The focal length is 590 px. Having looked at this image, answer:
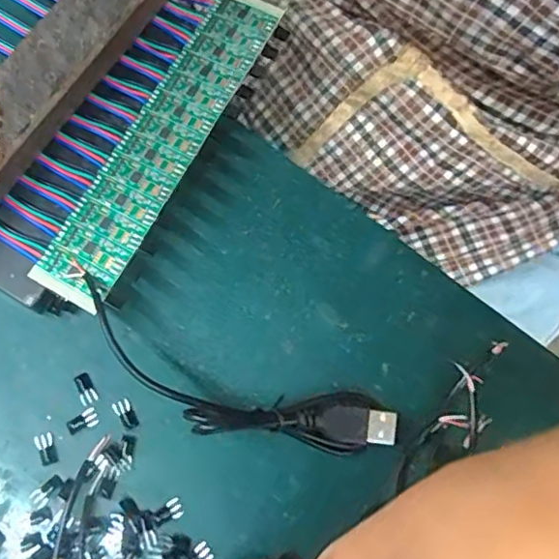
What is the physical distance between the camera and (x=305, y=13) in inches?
11.90

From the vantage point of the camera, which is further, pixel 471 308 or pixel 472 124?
pixel 472 124

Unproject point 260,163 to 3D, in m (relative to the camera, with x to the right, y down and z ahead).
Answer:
(-0.009, -0.054, 0.270)

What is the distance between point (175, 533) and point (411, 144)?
0.216 meters

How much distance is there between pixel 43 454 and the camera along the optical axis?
0.744 feet

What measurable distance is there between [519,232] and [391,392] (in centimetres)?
15.4

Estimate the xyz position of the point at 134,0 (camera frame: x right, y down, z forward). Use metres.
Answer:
(-0.062, -0.122, 0.237)

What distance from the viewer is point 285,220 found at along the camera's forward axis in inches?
10.29

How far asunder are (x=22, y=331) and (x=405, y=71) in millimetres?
221

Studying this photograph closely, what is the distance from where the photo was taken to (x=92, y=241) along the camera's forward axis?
0.231 metres

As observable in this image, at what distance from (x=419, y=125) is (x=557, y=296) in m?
0.172

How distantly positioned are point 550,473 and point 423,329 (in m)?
0.108

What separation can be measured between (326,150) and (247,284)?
0.376ft

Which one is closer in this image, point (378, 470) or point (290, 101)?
point (378, 470)

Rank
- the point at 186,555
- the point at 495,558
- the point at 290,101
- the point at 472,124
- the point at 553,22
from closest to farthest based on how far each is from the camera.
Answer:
the point at 495,558 → the point at 553,22 → the point at 186,555 → the point at 472,124 → the point at 290,101

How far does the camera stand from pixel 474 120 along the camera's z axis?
0.972 ft

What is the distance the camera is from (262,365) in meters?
0.249

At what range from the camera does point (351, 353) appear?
257 millimetres

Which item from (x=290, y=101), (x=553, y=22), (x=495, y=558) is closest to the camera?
(x=495, y=558)

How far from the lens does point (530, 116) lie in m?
0.308

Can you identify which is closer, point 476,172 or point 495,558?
point 495,558

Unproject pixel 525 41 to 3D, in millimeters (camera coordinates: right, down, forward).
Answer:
(88, -87, 221)

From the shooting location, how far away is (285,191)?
0.266m
